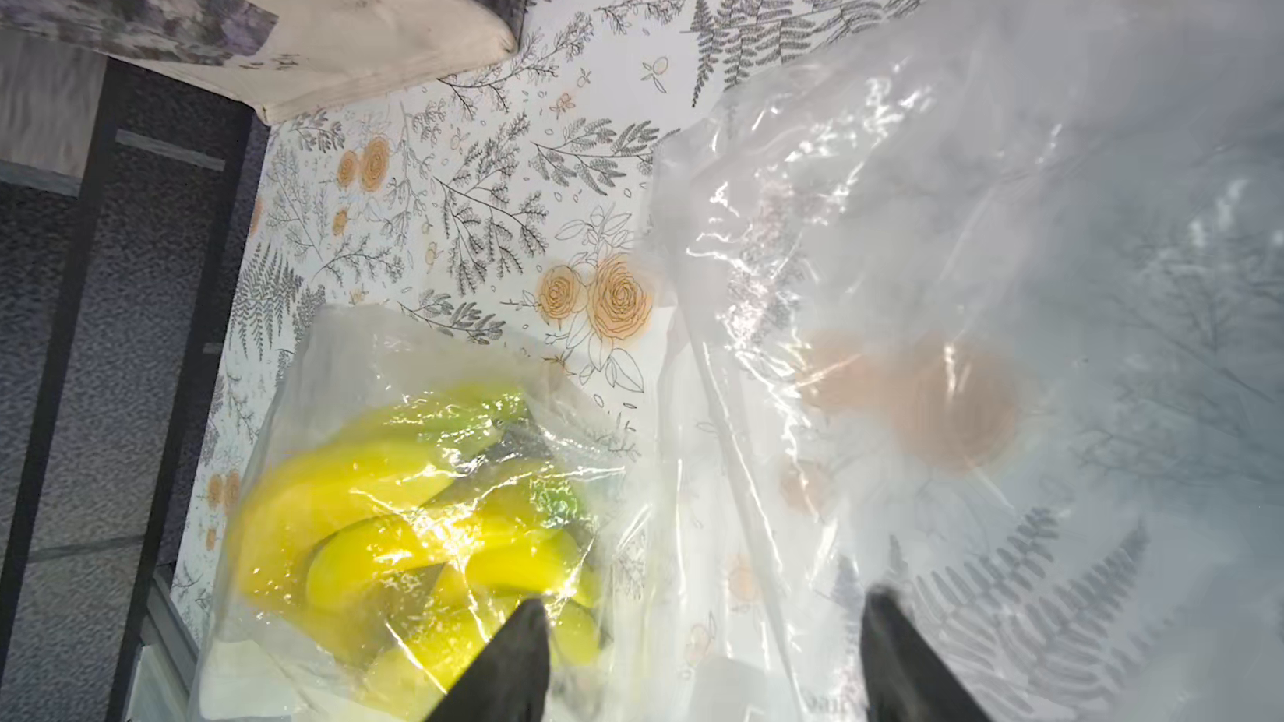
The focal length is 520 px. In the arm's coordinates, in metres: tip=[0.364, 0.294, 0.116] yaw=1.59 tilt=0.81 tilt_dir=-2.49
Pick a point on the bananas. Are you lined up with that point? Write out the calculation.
Bananas: pixel (361, 503)
Spot straight below the gripper: (854, 528)
Error right in the picture ≈ -0.170 m
Error up in the picture ≈ 0.002 m
Picture right, in the arm's axes = (cos(yaw), sin(yaw)) = (cos(1.59), sin(1.59)) = (-0.019, 1.000)
Picture up, in the arm's axes = (-sin(yaw), cos(yaw)) = (-1.000, -0.019)
Move = error right × picture right + error up × picture up = -0.170 × (-0.019, 1.000) + 0.002 × (-1.000, -0.019) = (0.001, -0.170) m
Goal = tip + move = (0.364, 0.294) + (0.001, -0.170) = (0.365, 0.124) m
Length of the move = √(0.001² + (-0.170)²) = 0.170 m
Lined up (within 0.02 m)? 0.170 ≥ 0.02, so no
